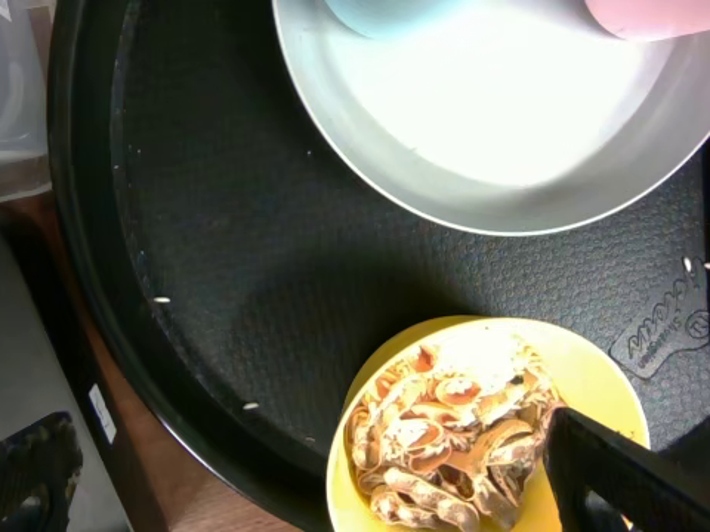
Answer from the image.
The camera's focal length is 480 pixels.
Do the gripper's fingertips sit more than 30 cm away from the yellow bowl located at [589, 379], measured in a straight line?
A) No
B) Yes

A

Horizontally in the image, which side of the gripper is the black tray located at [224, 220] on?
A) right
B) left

B

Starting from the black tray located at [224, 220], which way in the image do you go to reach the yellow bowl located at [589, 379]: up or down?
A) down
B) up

A

